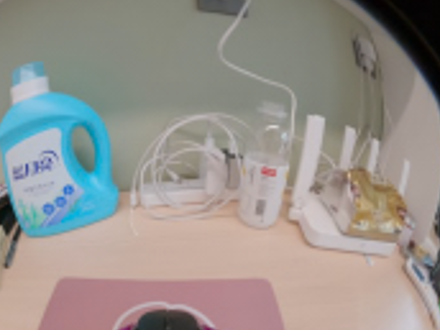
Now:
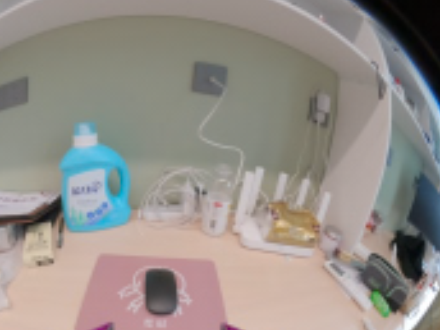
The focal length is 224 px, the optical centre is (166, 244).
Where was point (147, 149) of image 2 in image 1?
[136, 95]
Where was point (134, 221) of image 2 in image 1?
[124, 211]
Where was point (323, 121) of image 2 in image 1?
[372, 71]
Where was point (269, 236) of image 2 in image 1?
[351, 226]
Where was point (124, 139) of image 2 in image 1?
[98, 85]
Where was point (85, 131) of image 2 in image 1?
[29, 76]
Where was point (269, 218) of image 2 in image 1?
[349, 196]
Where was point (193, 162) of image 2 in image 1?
[214, 109]
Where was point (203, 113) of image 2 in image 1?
[220, 38]
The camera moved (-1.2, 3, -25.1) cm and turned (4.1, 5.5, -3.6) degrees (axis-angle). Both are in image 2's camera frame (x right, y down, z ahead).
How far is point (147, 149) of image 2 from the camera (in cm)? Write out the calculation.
Match in image 1: (136, 95)
Lens distortion: too large to triangulate
Depth ≈ 57.8 cm
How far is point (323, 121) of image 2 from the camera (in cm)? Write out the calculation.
Match in image 1: (372, 71)
Lens distortion: too large to triangulate
Depth ≈ 49.4 cm
